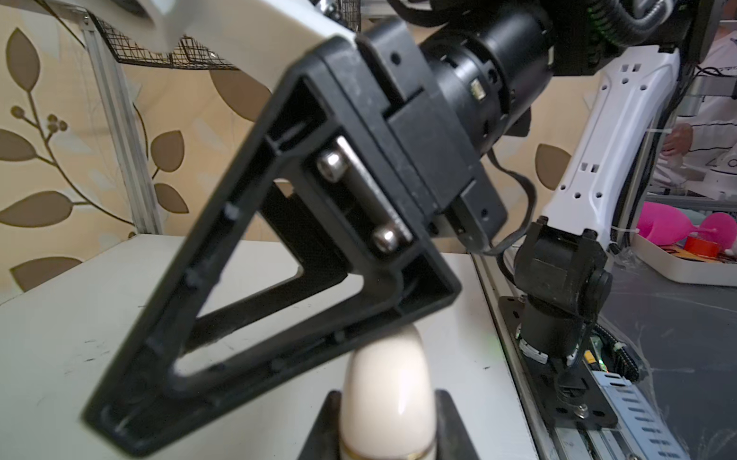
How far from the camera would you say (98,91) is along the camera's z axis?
2.132 ft

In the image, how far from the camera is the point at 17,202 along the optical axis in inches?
20.99

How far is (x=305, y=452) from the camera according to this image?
2.60 inches

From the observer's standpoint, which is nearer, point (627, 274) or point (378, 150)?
point (378, 150)

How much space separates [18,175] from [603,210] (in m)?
0.813

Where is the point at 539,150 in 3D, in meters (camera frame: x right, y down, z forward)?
(0.335, -0.144, 0.594)

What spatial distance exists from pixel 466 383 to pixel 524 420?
63mm

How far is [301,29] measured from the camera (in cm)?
9.4

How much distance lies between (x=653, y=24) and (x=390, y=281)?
19.6 cm

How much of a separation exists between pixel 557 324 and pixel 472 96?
30.3 centimetres

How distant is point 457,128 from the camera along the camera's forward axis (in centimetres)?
8.6

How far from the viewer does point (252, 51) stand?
0.355 ft

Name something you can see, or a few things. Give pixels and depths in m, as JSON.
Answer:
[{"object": "cream charging case", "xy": [390, 383], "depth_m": 0.074}]

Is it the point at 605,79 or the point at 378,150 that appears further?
the point at 605,79

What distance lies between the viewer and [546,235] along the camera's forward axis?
32.2 centimetres

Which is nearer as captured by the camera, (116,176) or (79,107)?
(79,107)

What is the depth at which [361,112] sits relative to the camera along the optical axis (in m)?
0.072

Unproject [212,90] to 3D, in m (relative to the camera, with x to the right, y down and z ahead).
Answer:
(-0.308, -0.260, 0.653)
